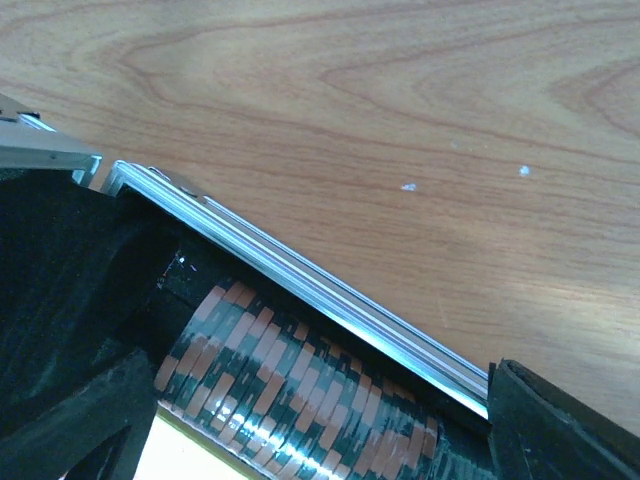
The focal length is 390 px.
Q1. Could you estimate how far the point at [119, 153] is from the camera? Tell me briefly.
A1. Looking through the camera, the point at [119, 153] is about 133 millimeters away.

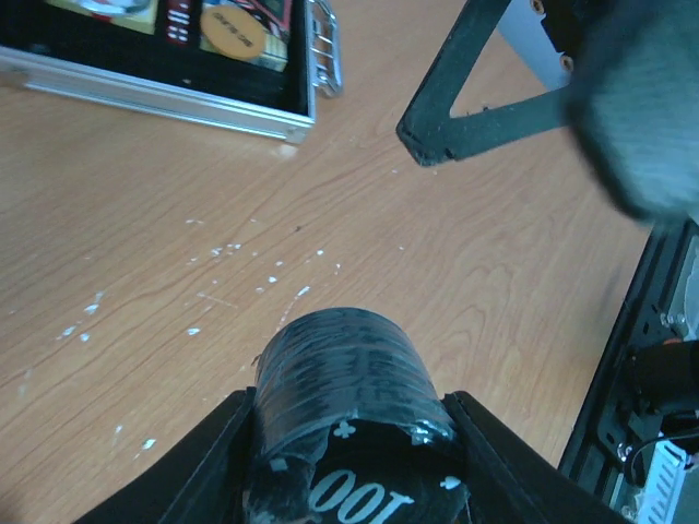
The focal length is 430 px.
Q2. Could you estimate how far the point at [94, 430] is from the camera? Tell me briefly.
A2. Looking through the camera, the point at [94, 430] is about 231 millimeters away.

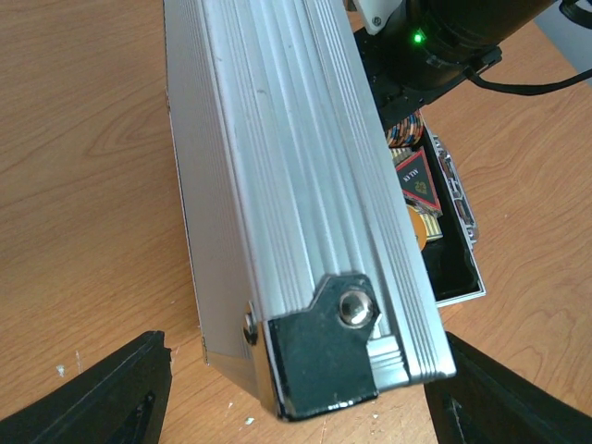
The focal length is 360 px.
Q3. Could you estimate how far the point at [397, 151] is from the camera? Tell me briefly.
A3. Looking through the camera, the point at [397, 151] is about 333 millimeters away.

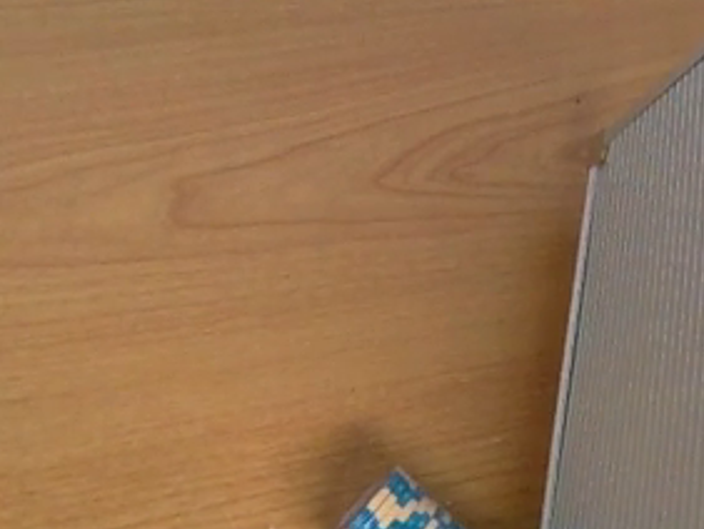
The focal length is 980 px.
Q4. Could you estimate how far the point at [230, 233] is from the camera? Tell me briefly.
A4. Looking through the camera, the point at [230, 233] is about 416 millimeters away.

